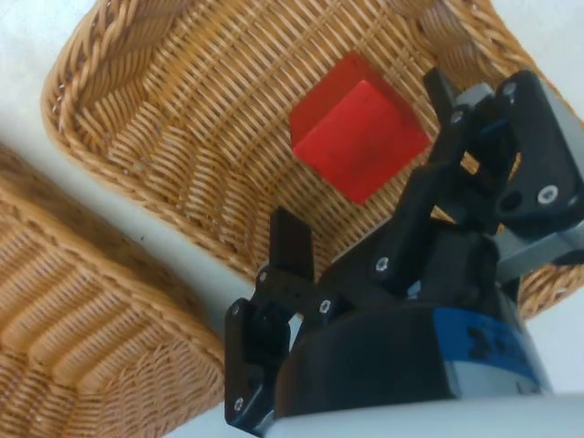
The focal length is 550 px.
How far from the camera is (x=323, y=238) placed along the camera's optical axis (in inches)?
14.73

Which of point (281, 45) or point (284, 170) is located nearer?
point (281, 45)

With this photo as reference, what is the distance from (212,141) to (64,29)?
0.098 m

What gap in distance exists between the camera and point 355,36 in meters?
0.300

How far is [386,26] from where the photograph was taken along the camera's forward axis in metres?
0.297

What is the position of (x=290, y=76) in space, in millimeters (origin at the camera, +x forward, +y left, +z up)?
(311, 2, 86)

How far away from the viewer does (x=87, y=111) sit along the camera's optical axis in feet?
0.910

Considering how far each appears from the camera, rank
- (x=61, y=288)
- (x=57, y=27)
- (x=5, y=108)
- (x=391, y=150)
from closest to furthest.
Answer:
(x=391, y=150), (x=57, y=27), (x=5, y=108), (x=61, y=288)

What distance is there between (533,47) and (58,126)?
0.837 feet

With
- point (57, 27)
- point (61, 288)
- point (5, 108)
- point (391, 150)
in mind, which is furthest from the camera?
point (61, 288)

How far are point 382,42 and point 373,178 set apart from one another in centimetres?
7.6

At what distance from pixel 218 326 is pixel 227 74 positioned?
20.7 cm

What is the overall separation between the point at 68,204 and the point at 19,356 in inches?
6.40

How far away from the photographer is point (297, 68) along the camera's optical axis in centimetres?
30.9

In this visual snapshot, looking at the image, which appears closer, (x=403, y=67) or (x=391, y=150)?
(x=391, y=150)

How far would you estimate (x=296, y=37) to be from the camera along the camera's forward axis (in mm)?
299

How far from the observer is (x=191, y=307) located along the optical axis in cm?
37.9

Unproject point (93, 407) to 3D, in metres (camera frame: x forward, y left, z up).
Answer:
(0.459, 0.164, -0.147)

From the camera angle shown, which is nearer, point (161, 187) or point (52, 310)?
point (161, 187)

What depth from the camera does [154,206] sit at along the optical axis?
29.8 centimetres

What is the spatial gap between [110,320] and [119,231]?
0.264 feet

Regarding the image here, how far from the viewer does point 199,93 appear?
316 millimetres

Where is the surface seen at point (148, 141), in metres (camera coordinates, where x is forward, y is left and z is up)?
(0.310, 0.081, 0.048)
